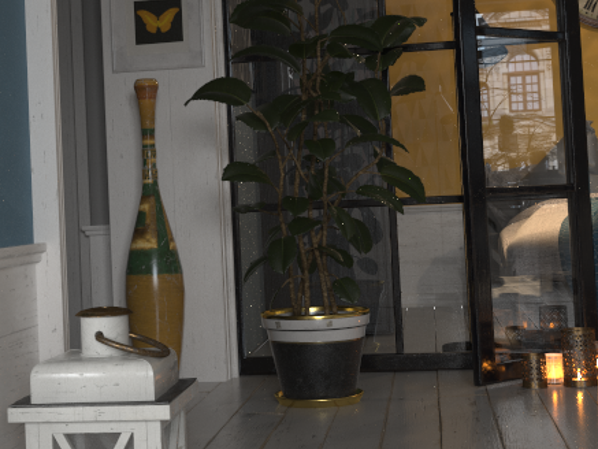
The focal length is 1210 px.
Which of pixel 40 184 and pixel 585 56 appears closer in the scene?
pixel 40 184

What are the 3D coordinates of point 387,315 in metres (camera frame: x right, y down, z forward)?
(0.33, 0.34, 4.63)

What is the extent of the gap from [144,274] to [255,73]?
36.9 inches

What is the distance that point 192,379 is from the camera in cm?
233

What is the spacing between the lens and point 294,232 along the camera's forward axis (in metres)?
3.89

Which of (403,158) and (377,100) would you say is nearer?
(377,100)

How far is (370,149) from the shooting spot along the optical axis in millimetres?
4620

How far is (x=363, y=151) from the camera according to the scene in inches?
182

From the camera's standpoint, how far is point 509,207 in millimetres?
4266

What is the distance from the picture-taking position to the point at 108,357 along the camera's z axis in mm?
2164

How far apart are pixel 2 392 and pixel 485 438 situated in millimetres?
1528

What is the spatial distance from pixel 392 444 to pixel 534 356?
981mm

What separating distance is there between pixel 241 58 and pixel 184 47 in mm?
251

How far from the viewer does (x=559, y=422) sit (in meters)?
3.52

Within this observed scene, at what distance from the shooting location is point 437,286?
4.61m

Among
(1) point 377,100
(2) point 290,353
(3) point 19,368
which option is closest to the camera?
(3) point 19,368

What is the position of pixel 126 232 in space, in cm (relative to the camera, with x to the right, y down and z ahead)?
(-65, 3, 457)

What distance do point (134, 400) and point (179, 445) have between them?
241mm

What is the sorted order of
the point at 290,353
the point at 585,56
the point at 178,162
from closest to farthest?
the point at 290,353, the point at 178,162, the point at 585,56

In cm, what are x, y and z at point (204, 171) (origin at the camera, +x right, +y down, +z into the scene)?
(-36, -20, 453)

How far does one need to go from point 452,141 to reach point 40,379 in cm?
274

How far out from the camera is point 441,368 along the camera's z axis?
4.60 meters

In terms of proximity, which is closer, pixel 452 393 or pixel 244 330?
pixel 452 393
